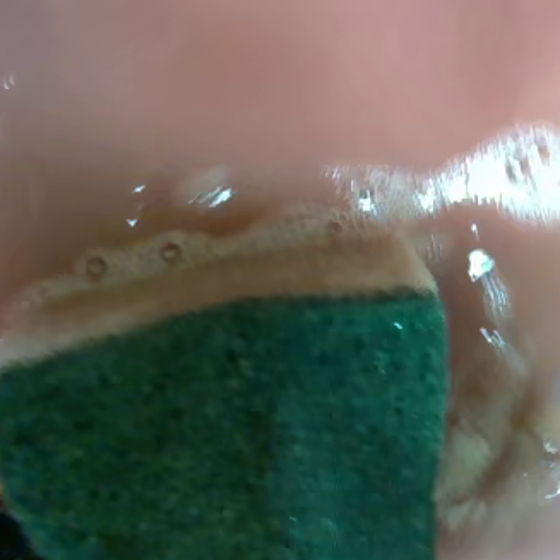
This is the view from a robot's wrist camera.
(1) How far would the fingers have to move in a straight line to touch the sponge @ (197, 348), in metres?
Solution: 0.042 m.
